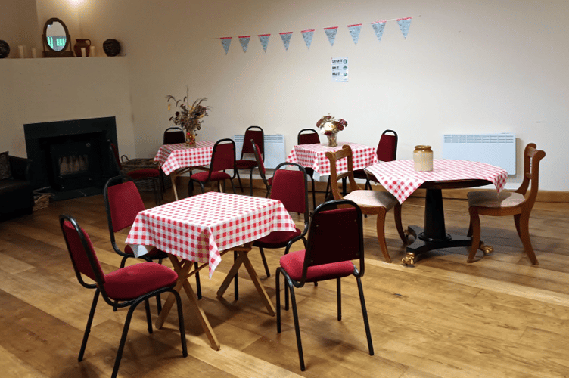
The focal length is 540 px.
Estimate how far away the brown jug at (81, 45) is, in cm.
822.7
